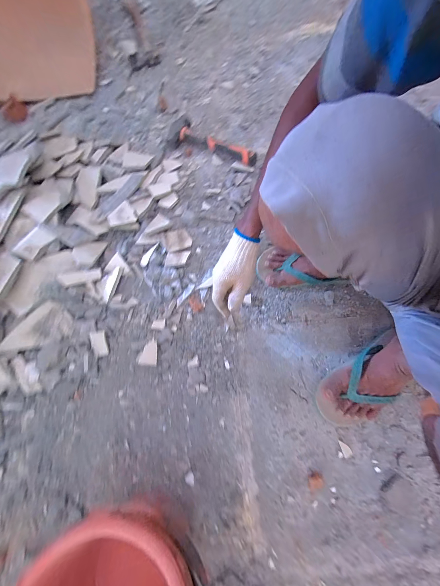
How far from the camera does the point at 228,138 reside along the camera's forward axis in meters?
0.695

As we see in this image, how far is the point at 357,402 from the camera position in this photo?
472 millimetres

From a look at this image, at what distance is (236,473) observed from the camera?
487mm

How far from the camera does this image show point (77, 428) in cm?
50.9

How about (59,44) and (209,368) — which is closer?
(209,368)

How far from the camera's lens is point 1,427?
1.645 ft

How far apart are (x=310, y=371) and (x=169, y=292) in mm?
392

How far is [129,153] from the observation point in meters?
0.648

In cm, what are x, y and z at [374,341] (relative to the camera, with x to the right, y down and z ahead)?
(36.2, 11.3, 53.2)

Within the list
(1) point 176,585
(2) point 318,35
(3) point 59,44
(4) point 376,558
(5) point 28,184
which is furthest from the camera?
(2) point 318,35

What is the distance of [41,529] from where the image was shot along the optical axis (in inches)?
17.94

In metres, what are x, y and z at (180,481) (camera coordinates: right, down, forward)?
(-0.085, 0.400, 0.483)

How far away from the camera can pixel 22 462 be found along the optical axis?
492 mm

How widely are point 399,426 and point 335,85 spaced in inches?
24.73

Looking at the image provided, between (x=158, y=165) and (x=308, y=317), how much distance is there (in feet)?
1.936

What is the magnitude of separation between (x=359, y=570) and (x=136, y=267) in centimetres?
78.4

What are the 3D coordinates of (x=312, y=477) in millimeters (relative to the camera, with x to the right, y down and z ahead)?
(192, 386, 476)

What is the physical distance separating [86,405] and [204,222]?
532 mm

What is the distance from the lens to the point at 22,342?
522 mm

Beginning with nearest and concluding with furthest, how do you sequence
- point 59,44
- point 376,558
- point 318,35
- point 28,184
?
1. point 376,558
2. point 28,184
3. point 59,44
4. point 318,35

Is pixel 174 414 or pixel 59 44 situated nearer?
pixel 174 414

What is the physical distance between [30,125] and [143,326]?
2.280 feet

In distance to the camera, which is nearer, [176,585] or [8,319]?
[176,585]
